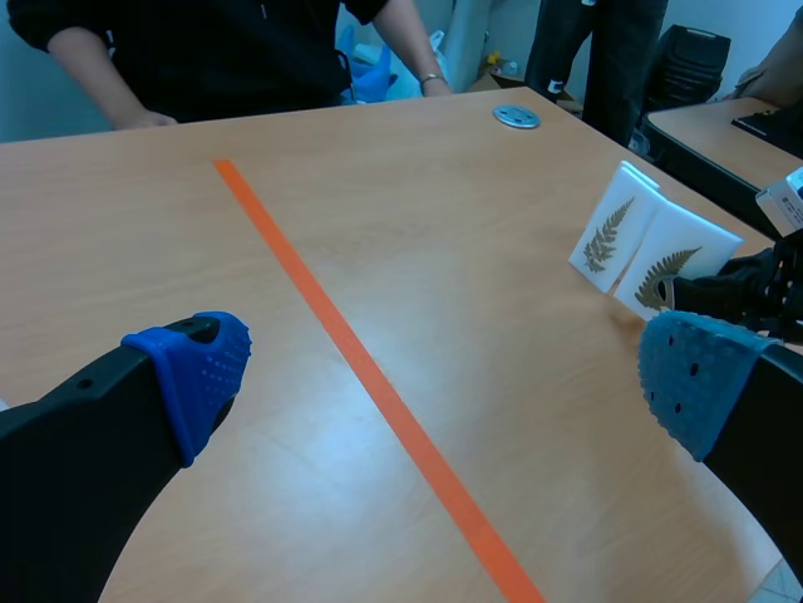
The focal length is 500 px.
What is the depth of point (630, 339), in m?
0.447
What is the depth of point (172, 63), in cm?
75.4
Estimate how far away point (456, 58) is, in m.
1.963
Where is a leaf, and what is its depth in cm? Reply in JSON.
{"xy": [597, 251], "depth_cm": 50.2}
